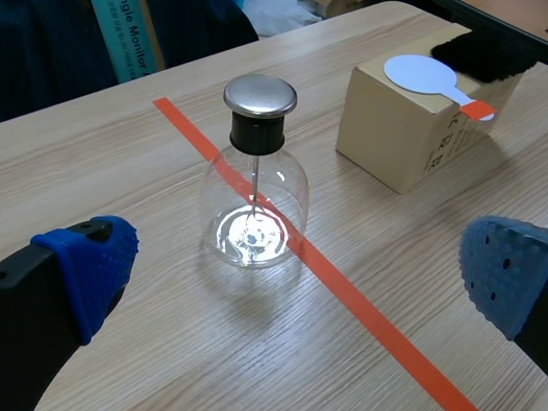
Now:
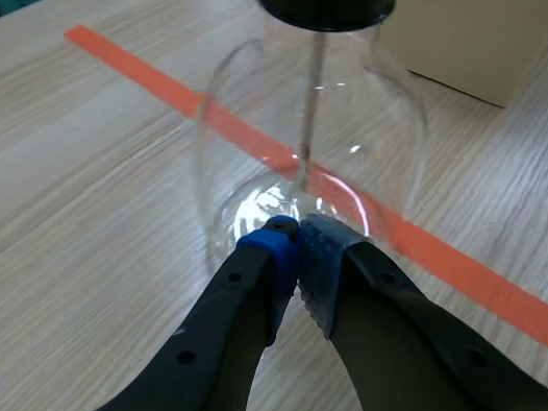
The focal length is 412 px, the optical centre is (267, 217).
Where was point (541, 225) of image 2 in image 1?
[387, 262]
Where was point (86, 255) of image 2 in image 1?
[141, 229]
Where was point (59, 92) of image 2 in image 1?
[144, 139]
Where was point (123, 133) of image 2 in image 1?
[174, 169]
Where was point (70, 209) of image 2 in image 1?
[137, 205]
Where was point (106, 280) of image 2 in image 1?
[148, 243]
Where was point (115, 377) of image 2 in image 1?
[143, 287]
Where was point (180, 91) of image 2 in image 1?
[212, 150]
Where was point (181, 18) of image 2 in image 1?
hidden
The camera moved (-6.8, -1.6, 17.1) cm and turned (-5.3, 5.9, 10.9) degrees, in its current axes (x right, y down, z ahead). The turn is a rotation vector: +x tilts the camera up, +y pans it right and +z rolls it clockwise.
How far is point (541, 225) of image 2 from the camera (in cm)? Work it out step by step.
Match in image 1: (387, 262)
Lens distortion: small
With the camera's turn undone = (387, 262) rotated by (5.3, -5.9, -10.9) degrees = (345, 204)
Parallax in x = 345 - 541 = -196 px
Pixels from centre = 345 - 267 = 78 px
Depth = (focal length × move right - pixels from centre × move ahead) / parallax = (412 × (-6.8) - 78 × 17.1) / (-196) = (-2801.6 - 1333.8) / (-196) = -4135.4 / (-196) = 21.1 cm
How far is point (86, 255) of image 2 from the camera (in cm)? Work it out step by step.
Match in image 1: (141, 229)
Lens distortion: small
With the camera's turn undone = (141, 229) rotated by (5.3, -5.9, -10.9) degrees = (94, 219)
Parallax in y = 219 - 255 = -36 px
Pixels from centre = 219 - 217 = 2 px
Depth = (focal length × move down - pixels from centre × move ahead) / parallax = (412 × (-1.6) - 2 × 17.1) / (-36) = (-659.2 - 34.2) / (-36) = -693.4 / (-36) = 19.3 cm
